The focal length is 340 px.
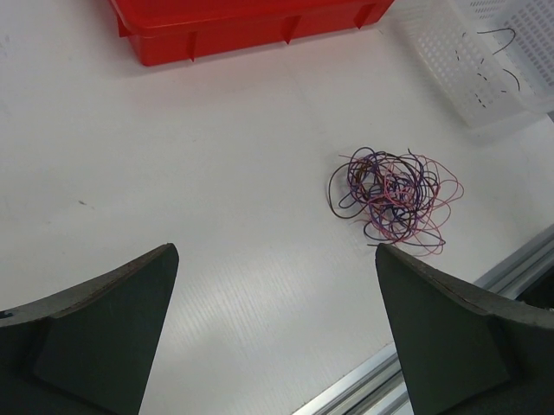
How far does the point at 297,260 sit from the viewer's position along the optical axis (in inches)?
15.18

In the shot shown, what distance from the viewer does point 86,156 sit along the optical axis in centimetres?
35.7

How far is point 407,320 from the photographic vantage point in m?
0.11

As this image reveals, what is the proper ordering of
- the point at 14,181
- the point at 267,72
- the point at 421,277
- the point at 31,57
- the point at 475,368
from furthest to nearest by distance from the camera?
the point at 267,72 → the point at 31,57 → the point at 14,181 → the point at 421,277 → the point at 475,368

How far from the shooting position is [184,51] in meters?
0.41

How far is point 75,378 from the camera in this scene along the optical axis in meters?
0.08

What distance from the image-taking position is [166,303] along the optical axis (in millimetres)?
139

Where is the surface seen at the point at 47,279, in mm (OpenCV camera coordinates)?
(-197, 57, 310)

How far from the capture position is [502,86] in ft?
1.55

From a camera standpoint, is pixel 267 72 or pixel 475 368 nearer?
pixel 475 368

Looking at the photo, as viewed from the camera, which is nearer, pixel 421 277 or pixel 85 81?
pixel 421 277

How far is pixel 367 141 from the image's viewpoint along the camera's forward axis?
0.48m

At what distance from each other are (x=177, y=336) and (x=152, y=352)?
0.21 m

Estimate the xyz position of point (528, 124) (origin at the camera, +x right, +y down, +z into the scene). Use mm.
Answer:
(492, -173, 611)

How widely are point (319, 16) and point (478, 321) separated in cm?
49.5

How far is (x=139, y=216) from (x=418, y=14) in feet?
1.95

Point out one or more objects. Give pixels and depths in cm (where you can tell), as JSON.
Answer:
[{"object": "red tray", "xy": [216, 39], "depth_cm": 41.3}, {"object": "cables", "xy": [394, 199]}]

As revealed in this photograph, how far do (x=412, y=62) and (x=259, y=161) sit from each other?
36.0cm
